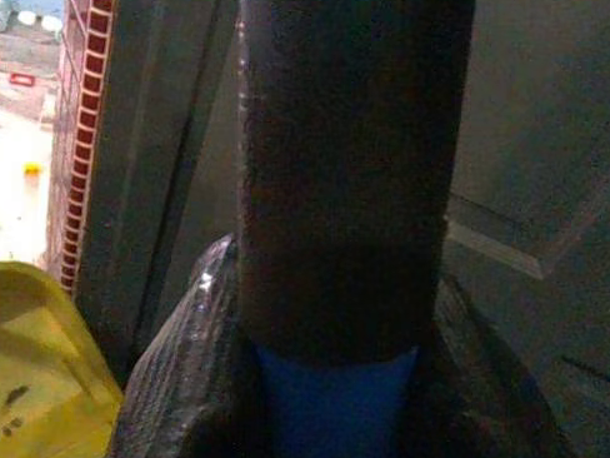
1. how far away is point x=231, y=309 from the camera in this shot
6.6 cm
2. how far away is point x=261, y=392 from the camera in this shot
6.3 cm
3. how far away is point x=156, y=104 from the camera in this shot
48.4 cm
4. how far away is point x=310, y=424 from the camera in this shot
6.4 cm
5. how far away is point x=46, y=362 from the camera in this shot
53.2 cm
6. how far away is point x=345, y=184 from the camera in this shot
5.6 cm
